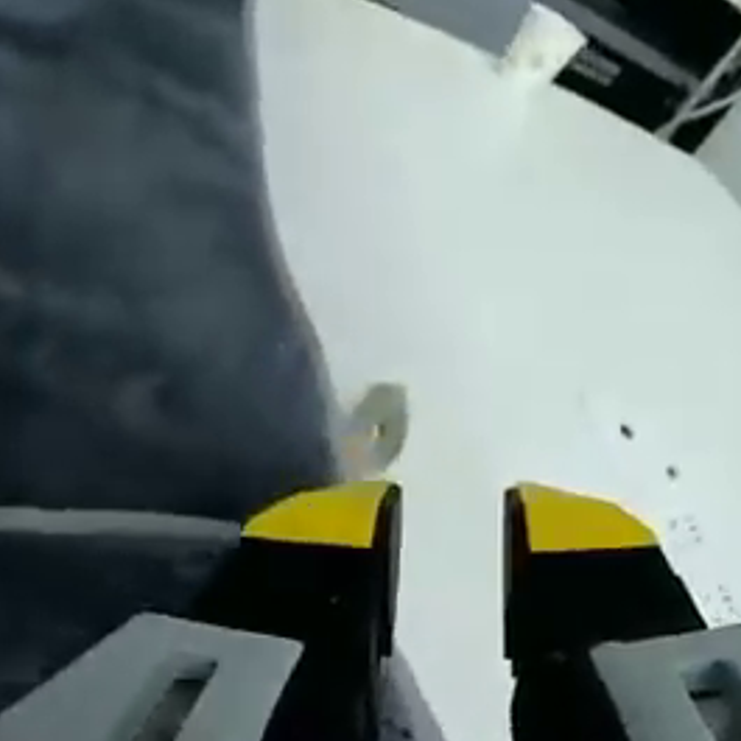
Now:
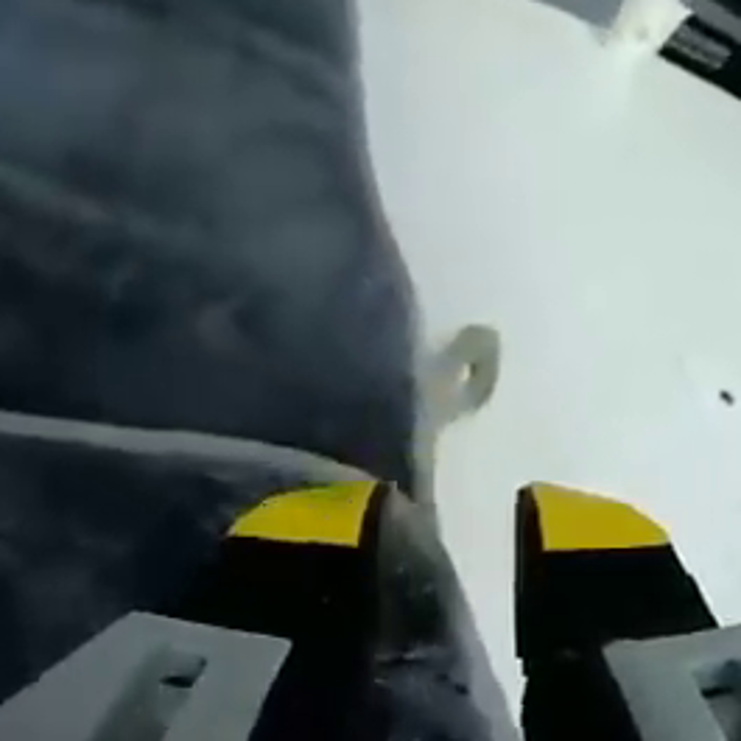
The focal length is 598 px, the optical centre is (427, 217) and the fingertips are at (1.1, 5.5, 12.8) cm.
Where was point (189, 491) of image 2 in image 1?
[127, 571]
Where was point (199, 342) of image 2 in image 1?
[122, 419]
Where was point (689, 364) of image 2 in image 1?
[591, 401]
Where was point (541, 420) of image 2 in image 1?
[449, 468]
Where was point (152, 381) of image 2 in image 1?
[78, 461]
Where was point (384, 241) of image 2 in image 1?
[293, 303]
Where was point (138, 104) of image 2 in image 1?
[45, 157]
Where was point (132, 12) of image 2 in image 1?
[35, 52]
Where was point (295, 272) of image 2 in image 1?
[211, 338]
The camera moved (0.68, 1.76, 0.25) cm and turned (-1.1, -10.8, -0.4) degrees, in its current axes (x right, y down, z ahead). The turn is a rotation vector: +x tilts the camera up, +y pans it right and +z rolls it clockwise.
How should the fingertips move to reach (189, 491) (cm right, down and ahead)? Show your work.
Same point in image 1: (127, 571)
Lens distortion: too large to triangulate
Estimated depth ≈ 12.5 cm
Right of the camera ≈ -5.8 cm
Down from the camera ≈ 6.6 cm
From the fingertips = (right, down, depth) - fingertips = (-5.8, 6.6, 12.5) - (1.1, 5.5, 12.8) = (-6.9, 1.1, -0.3) cm
Between the fingers? no
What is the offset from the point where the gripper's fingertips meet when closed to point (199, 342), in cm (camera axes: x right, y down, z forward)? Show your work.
Same point in image 1: (122, 419)
Lens distortion: too large to triangulate
Estimated depth ≈ 15.8 cm
Right of the camera ≈ -6.5 cm
Down from the camera ≈ 3.5 cm
From the fingertips = (right, down, depth) - fingertips = (-6.5, 3.5, 15.8) - (1.1, 5.5, 12.8) = (-7.6, -2.0, 3.0) cm
Between the fingers? no
